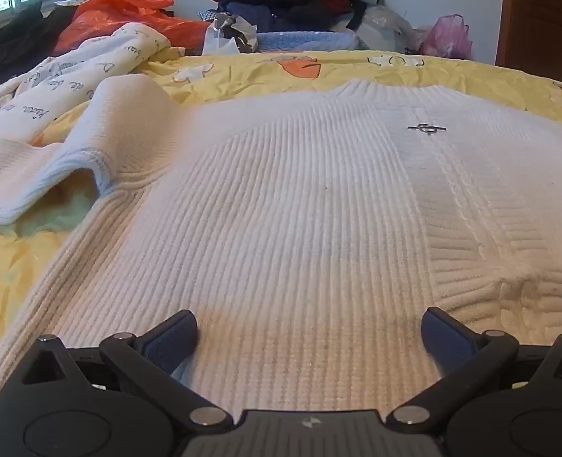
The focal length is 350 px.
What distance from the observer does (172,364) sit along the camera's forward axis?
0.365ft

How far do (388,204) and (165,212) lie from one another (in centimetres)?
13.5

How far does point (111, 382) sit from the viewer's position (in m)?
0.08

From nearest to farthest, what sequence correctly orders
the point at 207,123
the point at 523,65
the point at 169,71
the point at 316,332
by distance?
the point at 316,332 < the point at 207,123 < the point at 169,71 < the point at 523,65

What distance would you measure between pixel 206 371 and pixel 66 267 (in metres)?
0.10

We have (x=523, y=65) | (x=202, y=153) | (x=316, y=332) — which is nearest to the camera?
(x=316, y=332)

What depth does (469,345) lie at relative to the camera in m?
0.09

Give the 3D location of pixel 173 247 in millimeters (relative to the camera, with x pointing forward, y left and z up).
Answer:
(182, 58, -10)

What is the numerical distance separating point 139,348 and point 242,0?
5.514ft

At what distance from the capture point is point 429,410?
0.06 metres

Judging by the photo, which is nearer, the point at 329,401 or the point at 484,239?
the point at 329,401

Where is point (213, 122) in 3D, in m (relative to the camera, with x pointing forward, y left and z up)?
(0.306, 0.063, 0.097)

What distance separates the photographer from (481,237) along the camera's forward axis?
17.4 cm

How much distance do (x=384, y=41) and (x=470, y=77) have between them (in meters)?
1.27

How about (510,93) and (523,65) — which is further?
(523,65)

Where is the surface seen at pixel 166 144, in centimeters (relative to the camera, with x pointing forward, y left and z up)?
(27.6, 9.7, 7.0)

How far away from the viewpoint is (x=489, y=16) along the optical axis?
5.183 ft

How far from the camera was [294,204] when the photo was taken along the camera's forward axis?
0.20m

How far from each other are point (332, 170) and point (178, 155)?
12.0 cm

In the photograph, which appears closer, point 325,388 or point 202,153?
point 325,388

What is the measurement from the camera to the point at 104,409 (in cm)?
5.5

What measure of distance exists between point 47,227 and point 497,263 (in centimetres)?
29.1

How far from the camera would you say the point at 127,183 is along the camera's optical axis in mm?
221
